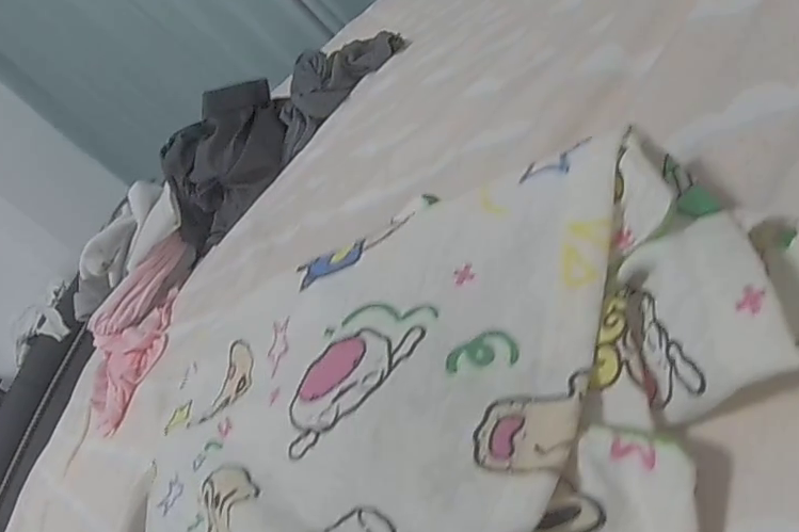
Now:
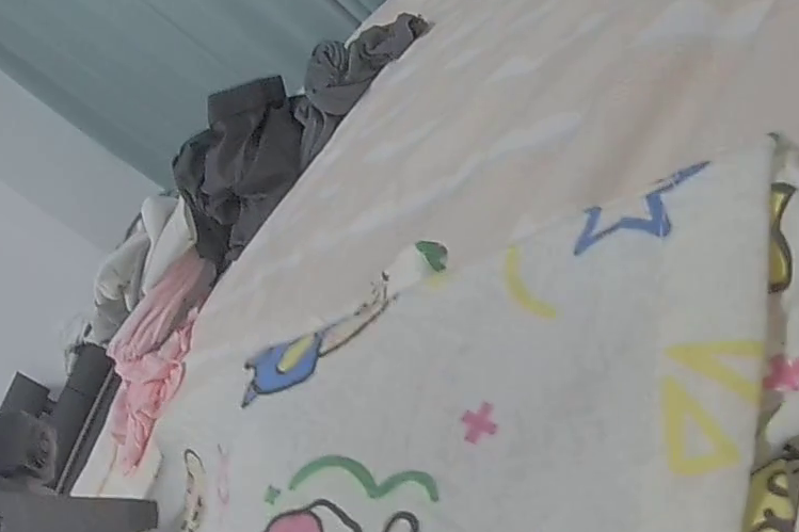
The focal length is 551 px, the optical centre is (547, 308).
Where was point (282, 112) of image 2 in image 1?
[268, 112]
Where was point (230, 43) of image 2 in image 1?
[204, 44]
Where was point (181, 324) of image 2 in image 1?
[162, 301]
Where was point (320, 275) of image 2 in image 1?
[314, 246]
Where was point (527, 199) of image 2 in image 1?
[491, 180]
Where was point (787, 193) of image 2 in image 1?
[623, 150]
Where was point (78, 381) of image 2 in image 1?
[28, 371]
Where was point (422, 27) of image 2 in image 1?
[400, 44]
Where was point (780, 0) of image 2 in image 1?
[668, 49]
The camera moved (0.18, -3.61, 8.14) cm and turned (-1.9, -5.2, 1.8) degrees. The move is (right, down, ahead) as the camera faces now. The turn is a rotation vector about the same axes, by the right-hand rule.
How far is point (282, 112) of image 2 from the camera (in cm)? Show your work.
Same point in image 1: (268, 112)
Lens distortion: too large to triangulate
Depth ~ 61.8 cm
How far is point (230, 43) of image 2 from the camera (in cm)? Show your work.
Same point in image 1: (204, 44)
Lens distortion: too large to triangulate
Depth ~ 161.2 cm
